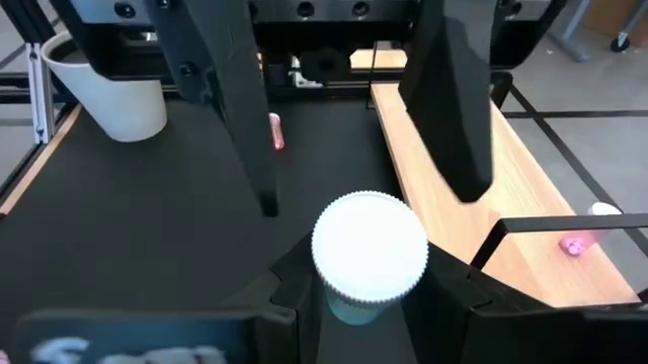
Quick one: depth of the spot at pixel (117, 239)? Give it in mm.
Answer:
394
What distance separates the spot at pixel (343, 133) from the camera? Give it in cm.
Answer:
54.3
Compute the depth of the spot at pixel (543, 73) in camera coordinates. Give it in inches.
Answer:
95.4
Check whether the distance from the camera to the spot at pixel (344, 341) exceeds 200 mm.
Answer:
Yes
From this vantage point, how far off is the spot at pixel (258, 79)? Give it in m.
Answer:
0.085
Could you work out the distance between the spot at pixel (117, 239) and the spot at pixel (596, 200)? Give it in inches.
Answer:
77.9
